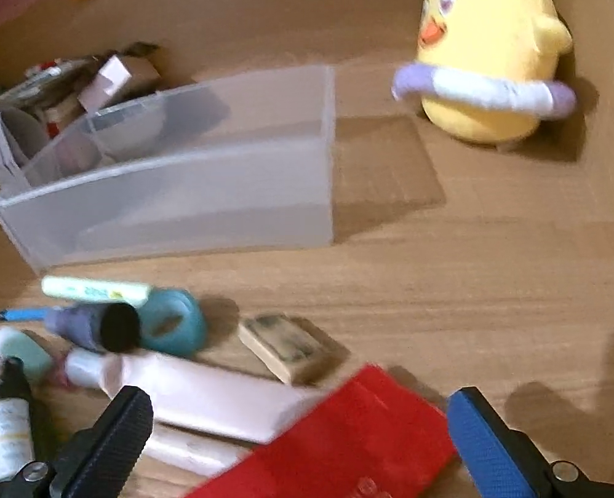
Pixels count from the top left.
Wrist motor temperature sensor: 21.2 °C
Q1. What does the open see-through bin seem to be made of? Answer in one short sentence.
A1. It seems to be made of clear plastic.

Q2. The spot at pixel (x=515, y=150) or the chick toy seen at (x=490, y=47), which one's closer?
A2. The chick toy seen at (x=490, y=47).

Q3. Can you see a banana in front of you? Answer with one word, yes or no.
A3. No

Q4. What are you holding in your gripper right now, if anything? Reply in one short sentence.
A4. I don't seem to be holding anything, as my gripper's fingers are open and apart.

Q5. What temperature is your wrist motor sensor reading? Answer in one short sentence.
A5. My wrist motor temperature sensor reads 21.2 °C.

